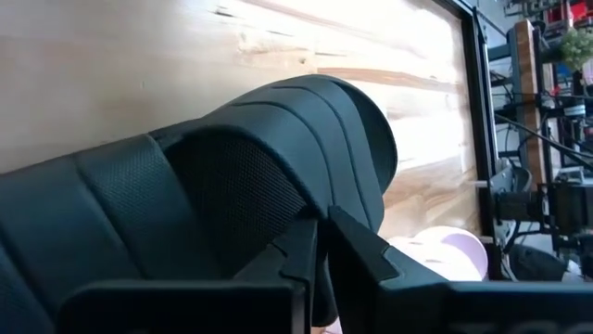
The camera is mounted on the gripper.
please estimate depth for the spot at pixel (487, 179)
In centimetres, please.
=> About 57.0 cm
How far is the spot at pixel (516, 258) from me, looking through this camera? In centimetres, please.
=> About 54.5 cm
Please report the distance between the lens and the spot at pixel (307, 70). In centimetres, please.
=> About 24.6 cm
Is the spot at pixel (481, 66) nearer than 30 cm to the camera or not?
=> No
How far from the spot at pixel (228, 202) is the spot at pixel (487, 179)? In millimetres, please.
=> About 603 mm
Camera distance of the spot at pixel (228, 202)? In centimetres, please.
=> About 10.7 cm
